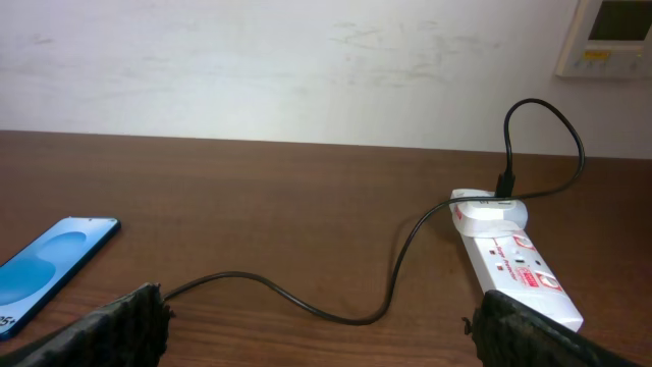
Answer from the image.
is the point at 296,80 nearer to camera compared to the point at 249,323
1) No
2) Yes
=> 1)
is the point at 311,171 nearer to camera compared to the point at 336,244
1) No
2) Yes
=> 1)
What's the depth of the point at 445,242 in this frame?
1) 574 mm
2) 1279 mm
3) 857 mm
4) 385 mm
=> 4)
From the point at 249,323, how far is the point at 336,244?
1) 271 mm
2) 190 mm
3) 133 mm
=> 3)
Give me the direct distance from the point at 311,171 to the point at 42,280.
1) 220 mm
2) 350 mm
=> 2)
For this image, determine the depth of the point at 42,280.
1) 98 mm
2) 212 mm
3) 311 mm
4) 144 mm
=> 3)
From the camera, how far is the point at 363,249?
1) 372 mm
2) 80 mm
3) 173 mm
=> 1)
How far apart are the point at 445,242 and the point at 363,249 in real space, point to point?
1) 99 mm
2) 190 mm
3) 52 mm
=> 1)
